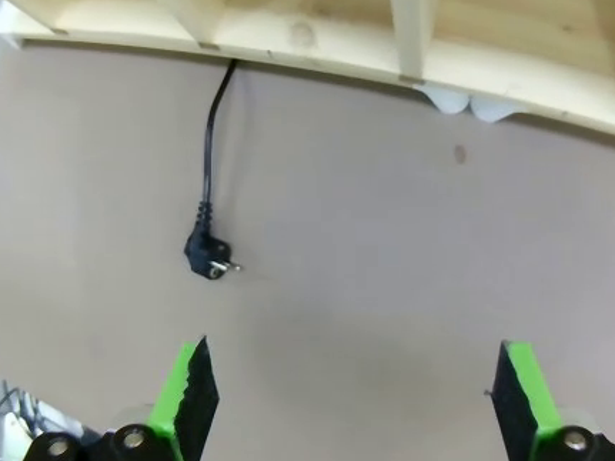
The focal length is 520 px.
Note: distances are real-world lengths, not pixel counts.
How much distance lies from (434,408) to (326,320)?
0.123 metres

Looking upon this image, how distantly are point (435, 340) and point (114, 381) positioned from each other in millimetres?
318

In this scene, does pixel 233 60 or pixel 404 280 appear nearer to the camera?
pixel 404 280

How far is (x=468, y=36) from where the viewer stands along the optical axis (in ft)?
1.247

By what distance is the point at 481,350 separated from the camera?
16.44 inches

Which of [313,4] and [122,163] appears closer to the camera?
[313,4]

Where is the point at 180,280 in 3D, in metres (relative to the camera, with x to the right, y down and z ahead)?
(-0.122, 0.048, 0.485)

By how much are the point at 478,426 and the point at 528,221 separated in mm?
184

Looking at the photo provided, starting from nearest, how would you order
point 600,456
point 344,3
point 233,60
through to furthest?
1. point 600,456
2. point 344,3
3. point 233,60

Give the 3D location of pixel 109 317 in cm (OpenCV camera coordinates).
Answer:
(-20.3, 9.0, 49.8)

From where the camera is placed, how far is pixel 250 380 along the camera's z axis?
1.503 feet

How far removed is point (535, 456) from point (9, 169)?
24.81 inches

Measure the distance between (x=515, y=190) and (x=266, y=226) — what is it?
0.227m

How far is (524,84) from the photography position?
36.7cm

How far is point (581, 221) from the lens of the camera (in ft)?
1.347

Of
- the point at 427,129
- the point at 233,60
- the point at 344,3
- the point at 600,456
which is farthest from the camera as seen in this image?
the point at 233,60

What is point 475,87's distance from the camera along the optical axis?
37.5cm

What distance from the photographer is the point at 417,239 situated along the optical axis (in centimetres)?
44.2

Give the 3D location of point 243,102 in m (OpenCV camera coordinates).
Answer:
(-0.064, -0.126, 0.494)

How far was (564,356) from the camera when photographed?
15.77 inches

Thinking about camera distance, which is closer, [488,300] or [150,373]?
[488,300]

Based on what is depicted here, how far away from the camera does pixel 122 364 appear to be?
489 mm

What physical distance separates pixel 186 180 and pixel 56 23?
0.228m
